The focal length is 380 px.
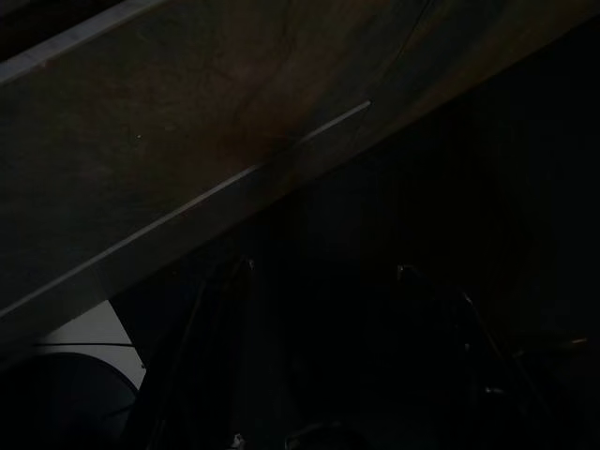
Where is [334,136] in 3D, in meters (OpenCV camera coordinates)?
(0.039, -0.103, 0.449)

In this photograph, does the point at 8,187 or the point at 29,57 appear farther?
the point at 8,187

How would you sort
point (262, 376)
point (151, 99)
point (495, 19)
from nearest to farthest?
point (151, 99), point (495, 19), point (262, 376)

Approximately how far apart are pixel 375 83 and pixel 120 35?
259 mm

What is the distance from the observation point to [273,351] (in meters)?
0.699

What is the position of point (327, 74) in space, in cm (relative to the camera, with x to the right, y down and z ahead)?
(1.8, -10.5, 26.6)

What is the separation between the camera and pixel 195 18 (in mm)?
145

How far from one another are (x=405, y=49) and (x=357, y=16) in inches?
4.22

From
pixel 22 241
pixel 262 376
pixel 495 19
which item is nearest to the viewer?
pixel 22 241

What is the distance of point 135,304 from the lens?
27.15 inches

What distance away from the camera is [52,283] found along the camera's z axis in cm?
35.8

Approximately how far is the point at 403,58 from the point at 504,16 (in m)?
0.146

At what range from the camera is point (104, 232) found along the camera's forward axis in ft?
1.014

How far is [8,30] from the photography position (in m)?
0.107

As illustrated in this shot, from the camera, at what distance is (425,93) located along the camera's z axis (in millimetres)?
518

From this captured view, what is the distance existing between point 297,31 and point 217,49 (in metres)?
0.047

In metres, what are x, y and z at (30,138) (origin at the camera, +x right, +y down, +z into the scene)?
(-0.112, -0.035, 0.154)

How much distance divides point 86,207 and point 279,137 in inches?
6.54

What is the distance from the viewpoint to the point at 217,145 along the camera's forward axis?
0.904 feet

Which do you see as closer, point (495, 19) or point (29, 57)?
point (29, 57)

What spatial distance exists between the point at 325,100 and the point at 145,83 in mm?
178

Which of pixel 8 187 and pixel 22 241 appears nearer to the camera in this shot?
pixel 8 187

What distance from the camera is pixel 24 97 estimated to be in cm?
13.3
